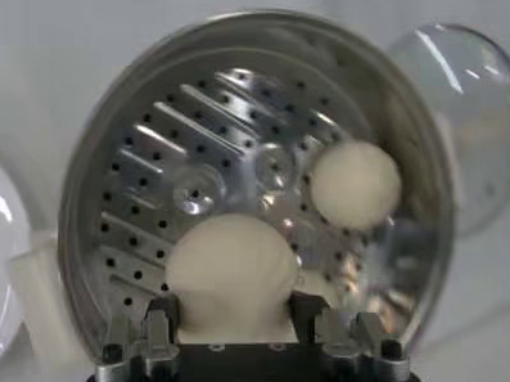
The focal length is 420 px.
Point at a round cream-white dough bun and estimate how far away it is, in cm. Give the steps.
Pixel: (356, 175)
Opposite edges: (311, 185), (401, 185)
Size in the image = 401 - 311 = 90 px
True size ≈ 7.4 cm
Distance from the camera = focal length * true size / size in the image = 420 * 7.4 / 90 = 34.5 cm
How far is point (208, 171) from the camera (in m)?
0.351
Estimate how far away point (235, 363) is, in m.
0.156
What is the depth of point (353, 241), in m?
0.382
